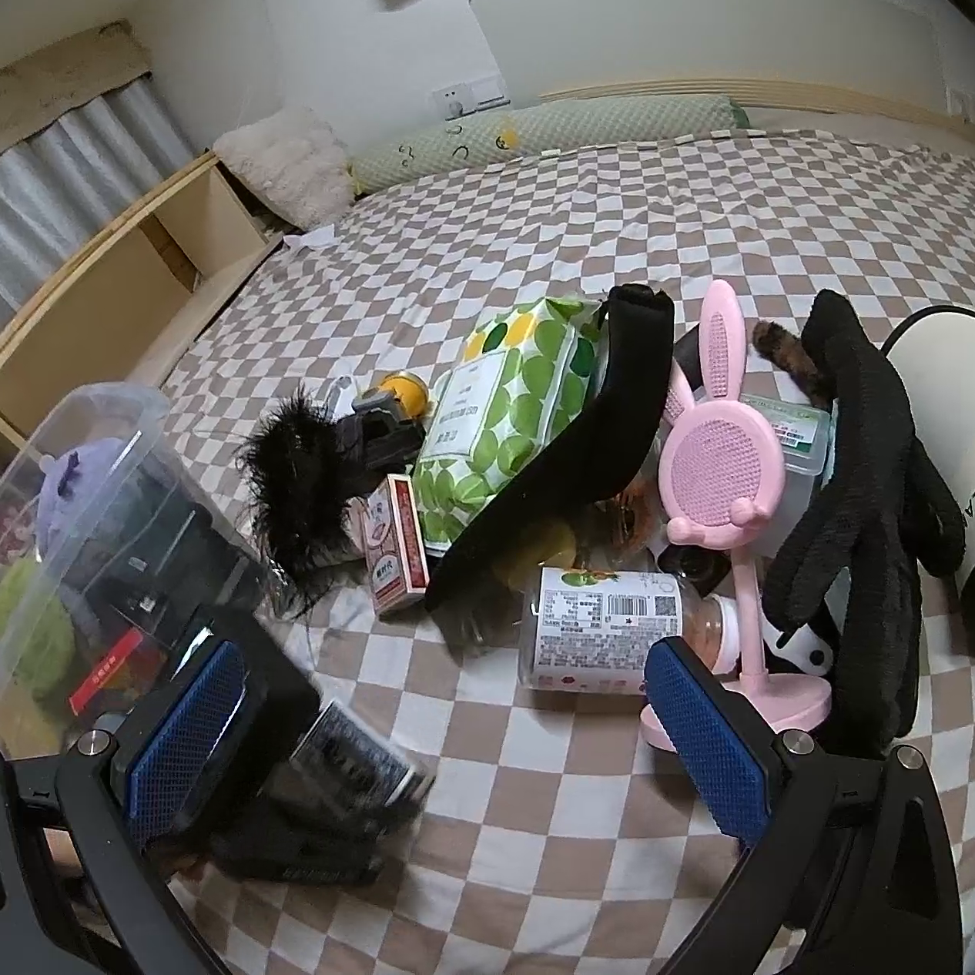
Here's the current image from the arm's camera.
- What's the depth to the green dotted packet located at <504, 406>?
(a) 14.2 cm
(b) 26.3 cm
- (b)
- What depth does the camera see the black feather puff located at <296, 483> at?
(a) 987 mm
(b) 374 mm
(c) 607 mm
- (b)
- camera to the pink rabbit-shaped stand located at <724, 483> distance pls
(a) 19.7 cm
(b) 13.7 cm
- (a)
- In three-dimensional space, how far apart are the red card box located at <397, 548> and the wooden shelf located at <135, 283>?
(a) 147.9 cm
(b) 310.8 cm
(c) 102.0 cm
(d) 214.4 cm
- (c)
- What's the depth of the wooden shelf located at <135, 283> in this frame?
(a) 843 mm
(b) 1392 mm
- (a)
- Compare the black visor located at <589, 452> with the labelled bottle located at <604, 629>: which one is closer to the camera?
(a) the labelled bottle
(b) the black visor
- (a)
